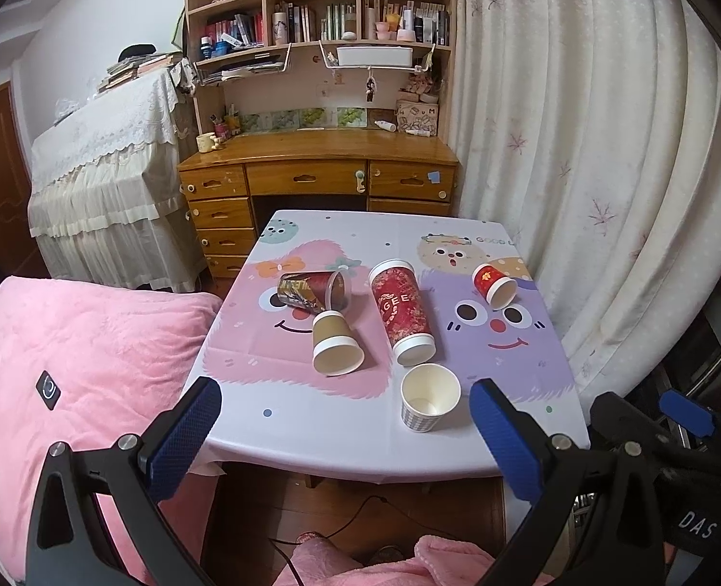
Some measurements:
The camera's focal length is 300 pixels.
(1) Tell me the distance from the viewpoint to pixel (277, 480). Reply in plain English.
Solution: Pixel (277, 480) is at a depth of 35.5 inches.
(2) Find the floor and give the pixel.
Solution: (350, 508)
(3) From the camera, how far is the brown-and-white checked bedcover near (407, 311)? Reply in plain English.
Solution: I can't spot any brown-and-white checked bedcover.
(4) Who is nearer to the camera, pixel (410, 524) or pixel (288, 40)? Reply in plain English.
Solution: Of the two, pixel (410, 524) and pixel (288, 40), the one nearest the camera is pixel (410, 524).
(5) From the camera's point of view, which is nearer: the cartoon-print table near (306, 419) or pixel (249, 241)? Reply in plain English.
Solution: Of pixel (249, 241) and the cartoon-print table near (306, 419), the one nearer the lens is the cartoon-print table near (306, 419).
